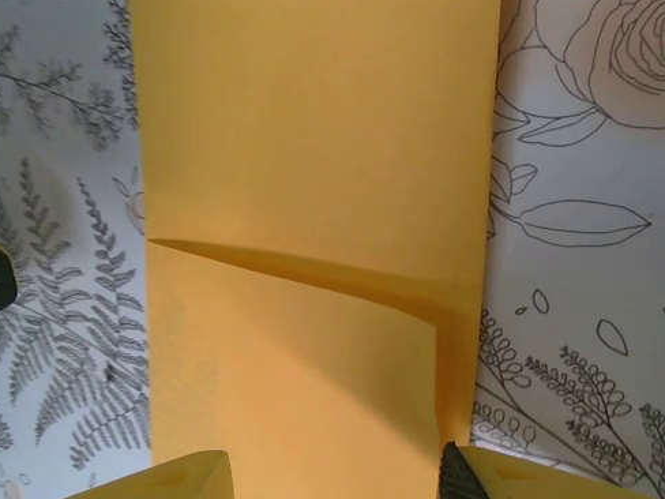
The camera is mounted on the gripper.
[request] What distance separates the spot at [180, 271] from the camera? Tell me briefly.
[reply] Along the camera's viewing axis, the spot at [180, 271] is 5.6 inches out.
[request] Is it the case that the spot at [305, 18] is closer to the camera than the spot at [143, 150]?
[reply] Yes
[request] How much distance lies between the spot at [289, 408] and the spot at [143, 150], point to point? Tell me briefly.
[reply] distance from the spot at [289, 408] to the spot at [143, 150] is roughly 3.1 inches
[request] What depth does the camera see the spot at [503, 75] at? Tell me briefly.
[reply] The camera is separated from the spot at [503, 75] by 3.8 inches.
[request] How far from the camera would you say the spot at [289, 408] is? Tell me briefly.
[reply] The distance from the camera to the spot at [289, 408] is 5.1 inches.
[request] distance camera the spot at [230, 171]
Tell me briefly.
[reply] Relative to the camera, the spot at [230, 171] sits at a depth of 5.1 inches.
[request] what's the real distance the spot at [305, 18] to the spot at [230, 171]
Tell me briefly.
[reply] Measured in 3D, the distance from the spot at [305, 18] to the spot at [230, 171] is 1.5 inches.
